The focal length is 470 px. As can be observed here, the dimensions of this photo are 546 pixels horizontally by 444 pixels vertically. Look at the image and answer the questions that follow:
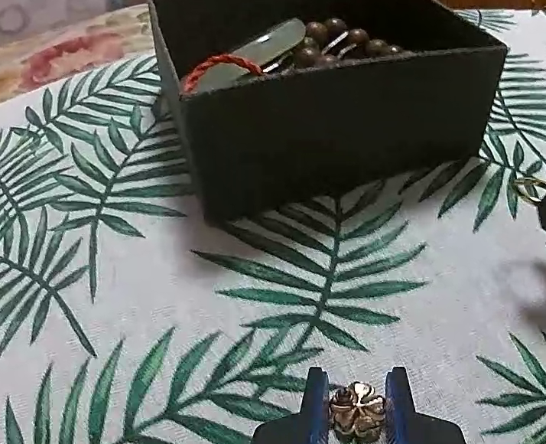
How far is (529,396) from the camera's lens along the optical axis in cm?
11.8

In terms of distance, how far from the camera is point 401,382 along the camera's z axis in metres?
0.11

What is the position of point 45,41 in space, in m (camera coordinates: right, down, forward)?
(-0.641, -0.497, 1.122)

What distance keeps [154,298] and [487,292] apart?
11.4cm

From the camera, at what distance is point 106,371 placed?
137mm

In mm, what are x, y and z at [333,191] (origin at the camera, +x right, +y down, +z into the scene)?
(24, -12, 185)

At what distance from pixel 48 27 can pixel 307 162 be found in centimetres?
203.3

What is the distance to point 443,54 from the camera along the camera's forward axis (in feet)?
0.51

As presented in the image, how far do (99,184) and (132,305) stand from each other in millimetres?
72

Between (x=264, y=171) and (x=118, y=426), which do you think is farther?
(x=264, y=171)

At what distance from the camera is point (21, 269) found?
170 mm

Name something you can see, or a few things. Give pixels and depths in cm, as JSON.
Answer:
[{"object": "palm-leaf tabletop", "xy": [130, 327], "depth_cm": 14.8}, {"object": "gold flower-shaped charm", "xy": [355, 412], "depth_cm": 11.9}]

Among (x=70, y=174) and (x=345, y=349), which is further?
(x=70, y=174)

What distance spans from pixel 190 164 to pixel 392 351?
93mm

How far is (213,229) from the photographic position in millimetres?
176

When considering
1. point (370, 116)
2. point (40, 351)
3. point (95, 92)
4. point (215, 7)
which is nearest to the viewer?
point (40, 351)

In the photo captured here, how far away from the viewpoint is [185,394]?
0.13 metres

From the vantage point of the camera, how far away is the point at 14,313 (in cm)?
15.5
